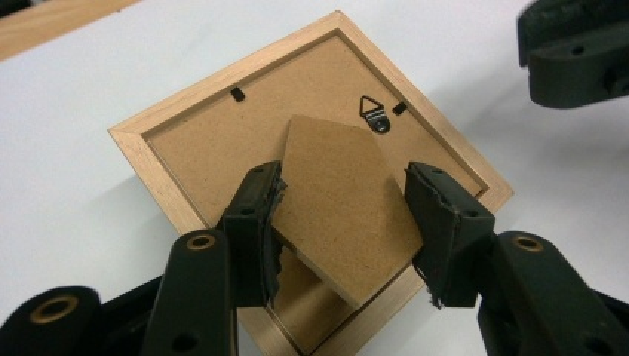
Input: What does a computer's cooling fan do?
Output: It moves air through the computer to carry heat away from its parts.
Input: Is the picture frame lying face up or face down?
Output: Face down.
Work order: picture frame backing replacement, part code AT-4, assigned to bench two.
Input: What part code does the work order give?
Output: The part code is AT-4.
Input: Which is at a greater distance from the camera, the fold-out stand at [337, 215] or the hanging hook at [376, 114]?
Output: The hanging hook sits farther back.
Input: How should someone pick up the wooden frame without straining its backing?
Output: Lift it by its wooden edges.
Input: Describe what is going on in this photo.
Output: A light wooden picture frame lies on a white surface with its brown backing showing. Two black gripper fingers are on either side of a brown board piece on the back. A small metal hanger and two small black tabs can also be seen on the backing.
